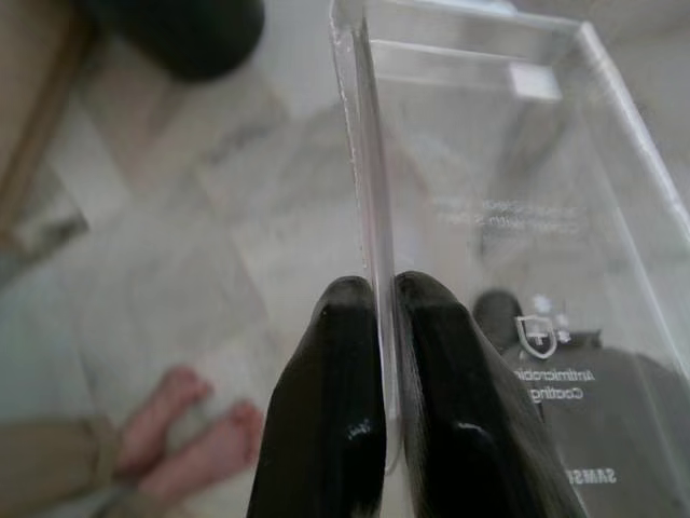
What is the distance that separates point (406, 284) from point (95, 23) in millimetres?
1075

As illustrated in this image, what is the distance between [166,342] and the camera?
2.823 ft

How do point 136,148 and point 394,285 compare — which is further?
point 136,148

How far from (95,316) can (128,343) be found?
98 millimetres

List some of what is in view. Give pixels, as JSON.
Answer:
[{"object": "clear plastic package", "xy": [508, 206]}]

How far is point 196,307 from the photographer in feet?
2.760

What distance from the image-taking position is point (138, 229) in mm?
891

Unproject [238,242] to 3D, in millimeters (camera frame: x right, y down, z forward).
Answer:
(-209, -27, 827)

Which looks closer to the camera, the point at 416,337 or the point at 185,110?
the point at 416,337

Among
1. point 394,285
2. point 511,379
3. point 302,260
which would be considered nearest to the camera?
point 511,379

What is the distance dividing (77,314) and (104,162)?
0.324 m

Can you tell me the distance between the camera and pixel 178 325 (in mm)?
856

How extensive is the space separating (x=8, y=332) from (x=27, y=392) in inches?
5.35

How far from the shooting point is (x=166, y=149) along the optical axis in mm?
889

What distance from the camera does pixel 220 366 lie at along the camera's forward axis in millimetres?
809

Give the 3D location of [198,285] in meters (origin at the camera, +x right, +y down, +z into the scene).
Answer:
(-0.291, 0.056, 0.846)

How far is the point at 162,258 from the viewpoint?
874 mm

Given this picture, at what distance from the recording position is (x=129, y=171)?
90.1cm
